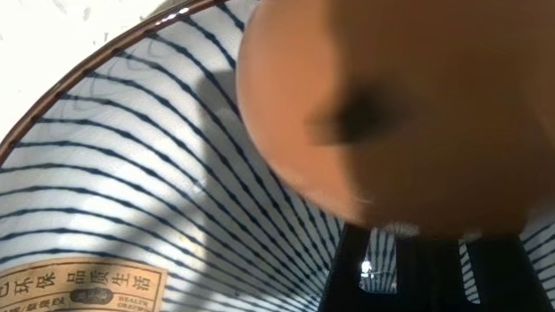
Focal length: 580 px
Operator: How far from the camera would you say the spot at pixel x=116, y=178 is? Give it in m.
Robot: 0.132 metres
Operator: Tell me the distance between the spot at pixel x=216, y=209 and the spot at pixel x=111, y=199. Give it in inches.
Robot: 0.9 inches
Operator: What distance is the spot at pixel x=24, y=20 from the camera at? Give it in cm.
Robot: 13.6 centimetres
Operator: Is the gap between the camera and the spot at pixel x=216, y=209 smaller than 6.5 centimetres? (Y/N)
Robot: N
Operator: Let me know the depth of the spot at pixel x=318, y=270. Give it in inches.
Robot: 5.5 inches
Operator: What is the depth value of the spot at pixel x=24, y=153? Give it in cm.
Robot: 12.7 centimetres
